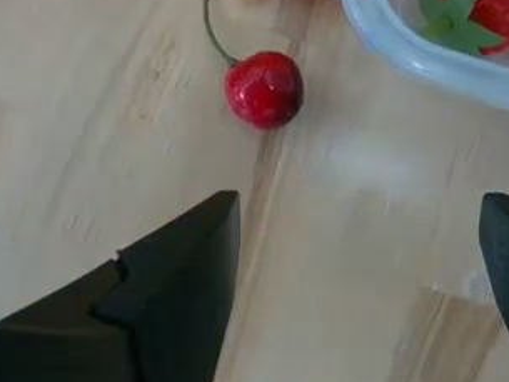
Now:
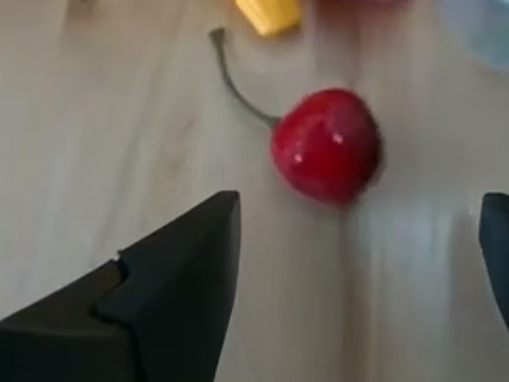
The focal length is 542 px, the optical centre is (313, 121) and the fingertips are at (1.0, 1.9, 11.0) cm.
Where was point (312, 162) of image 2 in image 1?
[250, 101]
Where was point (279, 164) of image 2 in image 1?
[228, 95]
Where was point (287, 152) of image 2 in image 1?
[235, 89]
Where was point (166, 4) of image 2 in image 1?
out of view
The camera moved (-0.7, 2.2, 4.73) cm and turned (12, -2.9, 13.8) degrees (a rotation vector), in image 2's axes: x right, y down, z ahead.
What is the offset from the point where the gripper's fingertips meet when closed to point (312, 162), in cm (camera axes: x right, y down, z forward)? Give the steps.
In image 1: (250, 101)
Lens distortion: small
Without the rotation = (250, 101) rotated by (-12, 2.9, -13.8) degrees = (287, 227)
Disparity in y = 227 - 162 = 65 px
Pixels from centre = 227 - 121 = 106 px
Depth = (focal length * move down - pixels from centre * move ahead) / disparity = (542 * 2.2 - 106 * 4.73) / 65 = (1192.4 - 501.38) / 65 = 691.02 / 65 = 10.6 cm
Right of the camera = (x - centre x) * depth / focal length = (312 - 313) * 10.6 / 542 = 0.0 cm
Down from the camera = (y - centre y) * depth / focal length = (162 - 121) * 10.6 / 542 = 0.8 cm
From the fingertips = (right, down, depth) - fingertips = (0.0, 0.8, 10.6) - (1.0, 1.9, 11.0) = (-1.0, -1.1, -0.4) cm
If I closed now, would that point be between the fingertips? maybe
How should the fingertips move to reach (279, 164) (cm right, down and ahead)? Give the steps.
In image 1: (228, 95)
Lens distortion: small
Without the rotation = (228, 95) rotated by (-12, 2.9, -13.8) degrees = (265, 226)
Disparity in y = 226 - 164 = 62 px
Pixels from centre = 226 - 121 = 105 px
Depth = (focal length * move down - pixels from centre * move ahead) / disparity = (542 * 2.2 - 105 * 4.73) / 62 = (1192.4 - 496.65) / 62 = 695.75 / 62 = 11.2 cm
Right of the camera = (x - centre x) * depth / focal length = (279 - 313) * 11.2 / 542 = -0.7 cm
Down from the camera = (y - centre y) * depth / focal length = (164 - 121) * 11.2 / 542 = 0.9 cm
From the fingertips = (right, down, depth) - fingertips = (-0.7, 0.9, 11.2) - (1.0, 1.9, 11.0) = (-1.7, -1.0, 0.2) cm
If I closed now, would that point be between the fingertips? maybe
